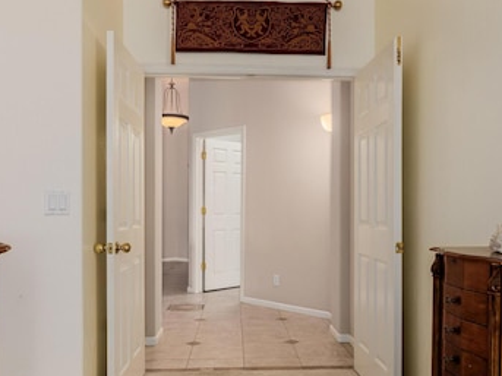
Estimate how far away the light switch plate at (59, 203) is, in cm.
237.1
